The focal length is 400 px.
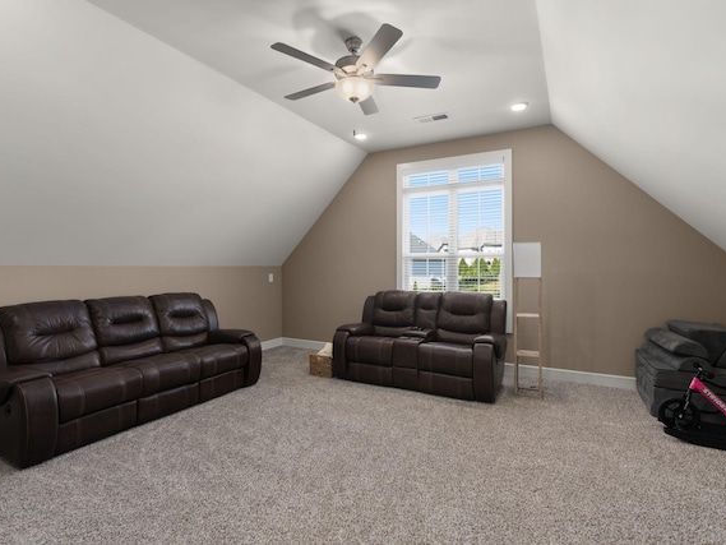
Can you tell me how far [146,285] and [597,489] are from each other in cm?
476

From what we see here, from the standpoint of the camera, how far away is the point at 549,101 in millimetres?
3919

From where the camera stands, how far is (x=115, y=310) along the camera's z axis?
12.9 ft

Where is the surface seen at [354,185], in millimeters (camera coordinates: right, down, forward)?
(-128, -1303, 5947)

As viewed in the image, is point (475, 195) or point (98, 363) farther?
point (475, 195)

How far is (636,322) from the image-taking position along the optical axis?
4.18 m

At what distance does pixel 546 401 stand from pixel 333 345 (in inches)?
92.2

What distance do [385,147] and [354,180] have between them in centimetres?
73

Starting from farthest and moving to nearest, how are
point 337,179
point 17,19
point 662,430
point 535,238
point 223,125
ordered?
point 337,179, point 535,238, point 223,125, point 662,430, point 17,19

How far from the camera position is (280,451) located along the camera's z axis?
286cm

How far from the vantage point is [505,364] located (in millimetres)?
4846

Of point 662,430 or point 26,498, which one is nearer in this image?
point 26,498

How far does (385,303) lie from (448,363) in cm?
137

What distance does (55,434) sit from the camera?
275 cm

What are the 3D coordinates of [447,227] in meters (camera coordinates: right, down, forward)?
(1.14, -0.60, 5.28)

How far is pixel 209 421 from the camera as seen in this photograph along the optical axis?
3.43 metres

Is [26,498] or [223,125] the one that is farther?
[223,125]

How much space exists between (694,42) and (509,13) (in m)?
1.24

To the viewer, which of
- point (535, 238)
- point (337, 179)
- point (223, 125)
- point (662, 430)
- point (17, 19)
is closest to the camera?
point (17, 19)

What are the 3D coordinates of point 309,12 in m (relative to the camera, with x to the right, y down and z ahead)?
(-0.34, -1.69, 2.58)

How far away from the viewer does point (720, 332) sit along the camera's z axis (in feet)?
11.1

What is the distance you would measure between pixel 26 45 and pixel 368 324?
12.8ft

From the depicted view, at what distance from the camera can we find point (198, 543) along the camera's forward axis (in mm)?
1917
